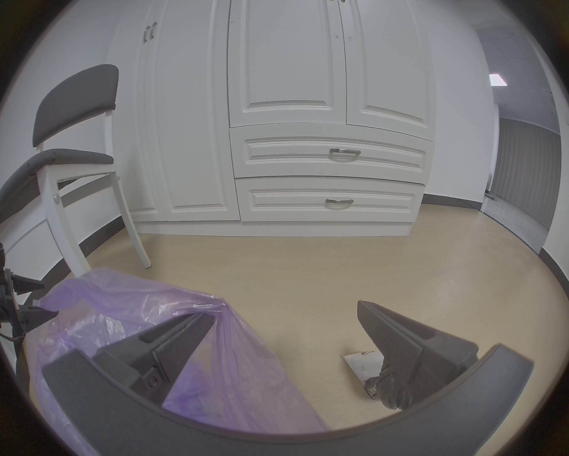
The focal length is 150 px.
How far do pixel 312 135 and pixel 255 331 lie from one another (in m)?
0.587

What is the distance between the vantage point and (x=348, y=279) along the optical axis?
44.2 cm

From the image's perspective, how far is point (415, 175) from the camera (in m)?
0.485

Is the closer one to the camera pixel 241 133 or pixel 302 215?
pixel 241 133

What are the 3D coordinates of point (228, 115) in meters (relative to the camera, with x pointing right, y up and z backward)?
(-0.193, 0.392, -0.441)

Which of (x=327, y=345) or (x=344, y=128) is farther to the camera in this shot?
(x=344, y=128)

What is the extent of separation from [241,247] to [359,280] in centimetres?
45.7

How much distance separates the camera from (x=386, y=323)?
61mm

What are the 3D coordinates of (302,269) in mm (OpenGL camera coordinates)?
(61, -135, -498)

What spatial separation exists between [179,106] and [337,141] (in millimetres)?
604

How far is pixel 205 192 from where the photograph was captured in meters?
0.581

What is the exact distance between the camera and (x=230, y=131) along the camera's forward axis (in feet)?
1.513

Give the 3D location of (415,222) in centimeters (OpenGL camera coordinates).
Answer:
(80.8, 3.6, -77.1)

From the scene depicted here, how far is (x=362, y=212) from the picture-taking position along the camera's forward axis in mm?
586

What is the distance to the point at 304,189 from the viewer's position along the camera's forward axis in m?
0.557

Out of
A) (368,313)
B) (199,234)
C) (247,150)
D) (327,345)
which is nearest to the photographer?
(368,313)

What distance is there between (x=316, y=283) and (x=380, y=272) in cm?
22.9

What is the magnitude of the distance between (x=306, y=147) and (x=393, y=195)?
398mm

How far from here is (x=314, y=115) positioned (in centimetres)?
43.0

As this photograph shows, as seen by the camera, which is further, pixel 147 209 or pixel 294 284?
pixel 147 209

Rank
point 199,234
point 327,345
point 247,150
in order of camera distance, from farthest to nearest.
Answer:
point 199,234 > point 247,150 > point 327,345

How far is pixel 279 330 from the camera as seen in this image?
12.36 inches

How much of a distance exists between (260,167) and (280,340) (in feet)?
1.716
